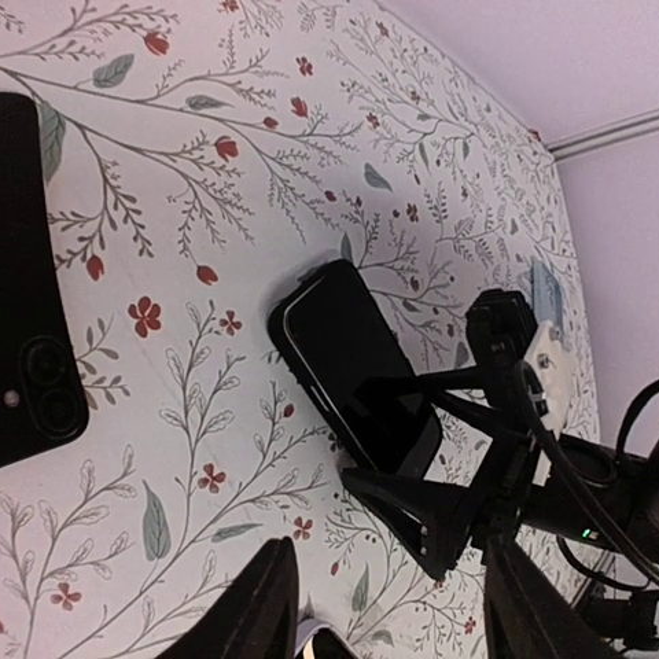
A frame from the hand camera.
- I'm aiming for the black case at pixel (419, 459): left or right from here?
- Right.
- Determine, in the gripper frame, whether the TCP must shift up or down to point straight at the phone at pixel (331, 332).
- Down.
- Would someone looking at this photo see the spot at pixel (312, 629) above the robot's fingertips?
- No.
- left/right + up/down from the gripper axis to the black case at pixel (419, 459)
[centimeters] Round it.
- 2 cm right and 13 cm down.
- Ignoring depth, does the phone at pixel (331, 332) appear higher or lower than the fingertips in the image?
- Higher.
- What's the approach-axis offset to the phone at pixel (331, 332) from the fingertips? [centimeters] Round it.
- Around 17 cm.
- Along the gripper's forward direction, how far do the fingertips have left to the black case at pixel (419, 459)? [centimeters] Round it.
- Around 18 cm.
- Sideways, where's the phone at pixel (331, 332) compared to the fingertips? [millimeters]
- 34 mm left.
